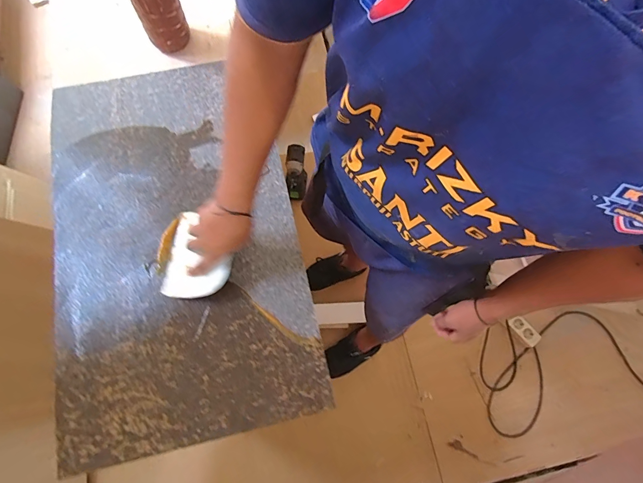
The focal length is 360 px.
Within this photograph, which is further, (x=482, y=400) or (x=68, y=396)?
(x=482, y=400)

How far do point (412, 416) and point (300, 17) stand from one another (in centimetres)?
123.1

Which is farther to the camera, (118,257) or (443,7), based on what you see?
(118,257)

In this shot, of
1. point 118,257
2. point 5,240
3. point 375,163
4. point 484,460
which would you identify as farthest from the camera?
point 484,460

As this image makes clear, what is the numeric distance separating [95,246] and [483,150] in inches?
24.55

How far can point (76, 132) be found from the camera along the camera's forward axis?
0.65 m

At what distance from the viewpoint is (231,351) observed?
56.1 centimetres

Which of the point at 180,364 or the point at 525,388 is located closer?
the point at 180,364

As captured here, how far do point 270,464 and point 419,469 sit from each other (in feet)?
1.58

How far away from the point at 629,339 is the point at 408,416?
837 millimetres

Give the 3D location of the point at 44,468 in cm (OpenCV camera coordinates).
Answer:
(-73.8, 60.4, 93.7)

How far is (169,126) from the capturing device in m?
0.68

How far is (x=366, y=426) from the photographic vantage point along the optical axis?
1.23m

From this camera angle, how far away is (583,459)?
1155 mm

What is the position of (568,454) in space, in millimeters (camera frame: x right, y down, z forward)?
(788, 680, 1159)

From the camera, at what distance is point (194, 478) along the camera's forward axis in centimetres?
112.8

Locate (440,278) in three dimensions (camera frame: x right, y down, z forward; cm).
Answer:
(17.8, 5.6, 53.8)

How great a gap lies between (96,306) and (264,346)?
0.28 metres

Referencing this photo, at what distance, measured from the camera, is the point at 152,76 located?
0.70 meters

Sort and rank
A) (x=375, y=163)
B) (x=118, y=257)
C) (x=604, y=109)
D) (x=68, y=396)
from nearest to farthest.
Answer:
(x=604, y=109), (x=375, y=163), (x=68, y=396), (x=118, y=257)

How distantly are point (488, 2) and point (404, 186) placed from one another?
0.18 metres

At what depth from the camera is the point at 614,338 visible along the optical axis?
4.214 ft

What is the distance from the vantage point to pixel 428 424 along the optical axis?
118.6cm
